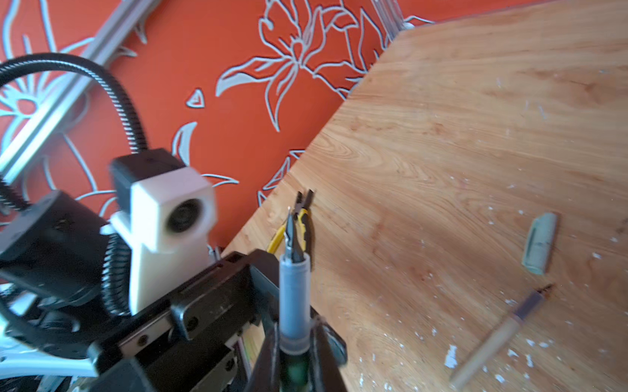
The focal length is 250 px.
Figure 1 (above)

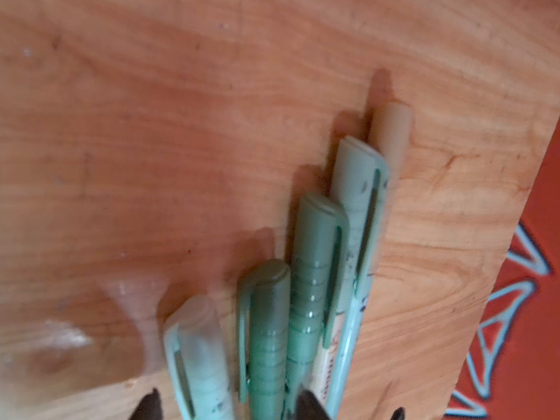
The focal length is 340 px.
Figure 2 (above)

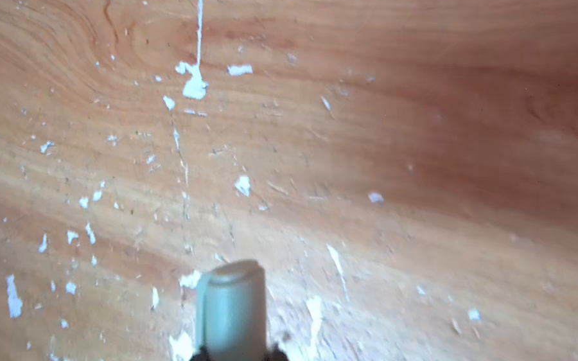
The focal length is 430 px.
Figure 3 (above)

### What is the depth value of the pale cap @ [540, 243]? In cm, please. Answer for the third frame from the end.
Around 25.6 cm.

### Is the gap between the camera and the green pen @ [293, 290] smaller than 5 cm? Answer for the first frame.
No.

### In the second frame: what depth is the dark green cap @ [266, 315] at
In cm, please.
Around 10.8 cm.

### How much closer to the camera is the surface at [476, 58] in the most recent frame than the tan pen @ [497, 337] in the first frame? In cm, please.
9.1 cm.

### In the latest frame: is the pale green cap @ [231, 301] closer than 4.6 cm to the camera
No.

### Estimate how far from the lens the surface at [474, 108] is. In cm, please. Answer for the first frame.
Around 40.0 cm.

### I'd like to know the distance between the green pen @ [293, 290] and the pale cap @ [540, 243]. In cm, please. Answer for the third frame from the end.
Around 28.2 cm.

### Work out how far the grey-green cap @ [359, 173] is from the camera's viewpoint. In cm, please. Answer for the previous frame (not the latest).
Around 11.4 cm.

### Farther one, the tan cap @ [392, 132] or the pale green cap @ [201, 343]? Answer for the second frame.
The tan cap.

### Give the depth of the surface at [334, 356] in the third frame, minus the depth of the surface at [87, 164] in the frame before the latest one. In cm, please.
10.0 cm.

